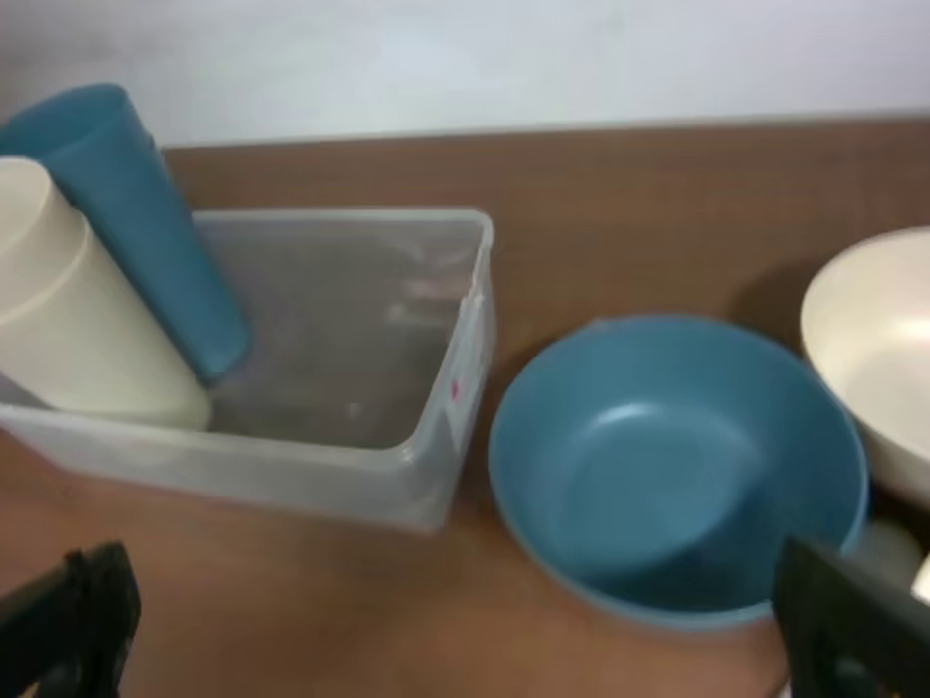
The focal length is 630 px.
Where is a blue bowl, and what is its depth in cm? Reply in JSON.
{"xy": [679, 456], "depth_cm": 36.1}
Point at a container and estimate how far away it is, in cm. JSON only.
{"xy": [347, 404], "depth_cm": 44.5}
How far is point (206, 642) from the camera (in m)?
0.352
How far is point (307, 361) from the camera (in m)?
0.483
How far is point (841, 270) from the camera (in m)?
0.368
